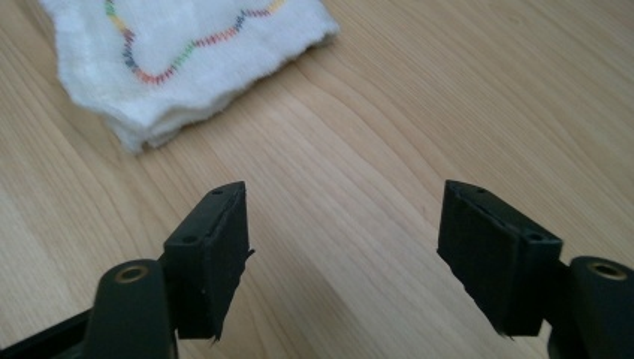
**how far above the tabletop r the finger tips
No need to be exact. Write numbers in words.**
four centimetres

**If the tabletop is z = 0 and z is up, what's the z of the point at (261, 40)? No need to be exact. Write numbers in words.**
two centimetres

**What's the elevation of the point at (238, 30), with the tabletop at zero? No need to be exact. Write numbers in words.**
two centimetres

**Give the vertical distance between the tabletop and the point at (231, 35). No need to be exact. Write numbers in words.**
two centimetres

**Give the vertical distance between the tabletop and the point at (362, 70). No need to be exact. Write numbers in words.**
zero centimetres

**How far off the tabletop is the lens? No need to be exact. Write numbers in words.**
fourteen centimetres

